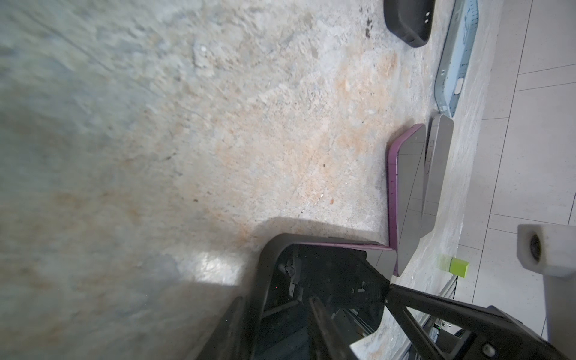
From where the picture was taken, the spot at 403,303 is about 16.8 centimeters away.
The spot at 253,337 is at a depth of 9.2 centimeters.
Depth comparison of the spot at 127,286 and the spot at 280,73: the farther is the spot at 280,73.
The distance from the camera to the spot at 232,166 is 8.4 centimeters.
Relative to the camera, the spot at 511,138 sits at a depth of 51.4 centimeters.
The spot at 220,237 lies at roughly 8.5 centimeters from the camera.
